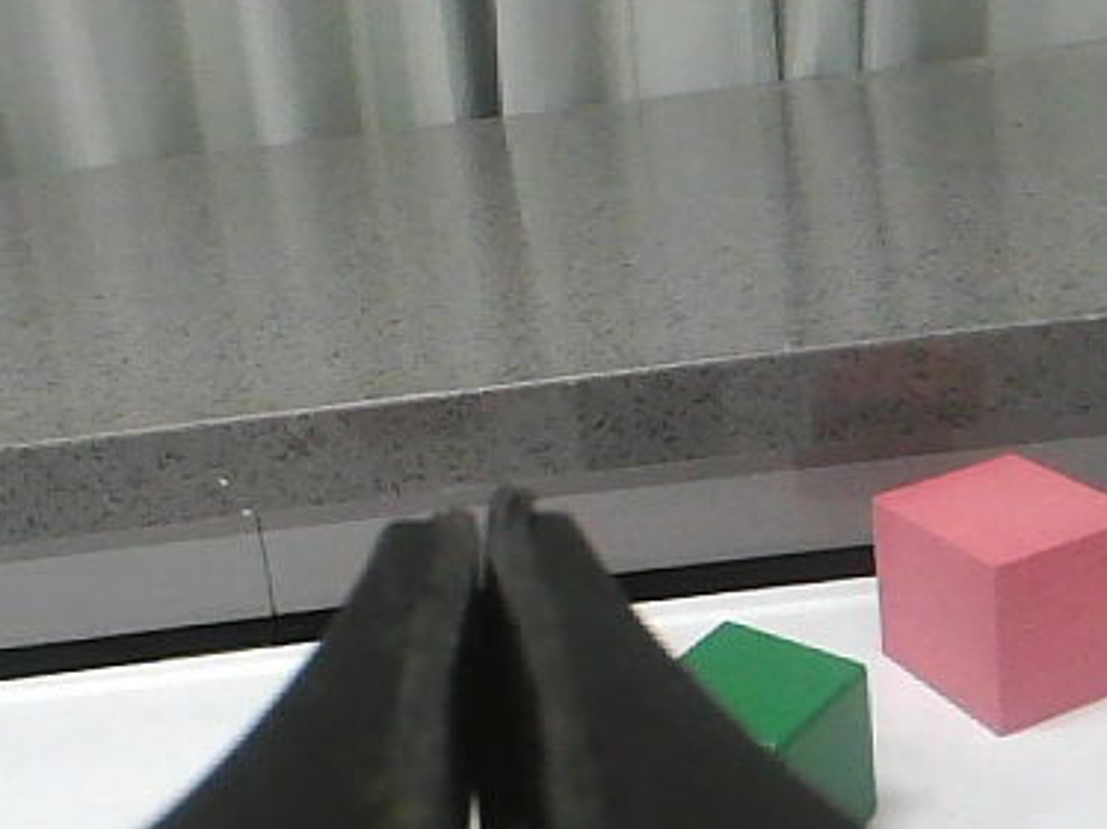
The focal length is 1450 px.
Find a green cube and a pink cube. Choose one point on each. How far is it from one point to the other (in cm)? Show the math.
Green cube: pixel (785, 709), depth ≈ 40.5 cm
Pink cube: pixel (1010, 584), depth ≈ 44.6 cm
Difference across the image ≈ 8.2 cm
Depth difference = 44.6 - 40.5 = 4.1 cm
Total distance = sqrt(difference across the image^2 + depth difference^2) = sqrt(8.2^2 + 4.1^2) = 9.2 cm
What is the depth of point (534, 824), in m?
0.08
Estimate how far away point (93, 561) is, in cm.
57.2
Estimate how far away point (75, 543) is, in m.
0.56
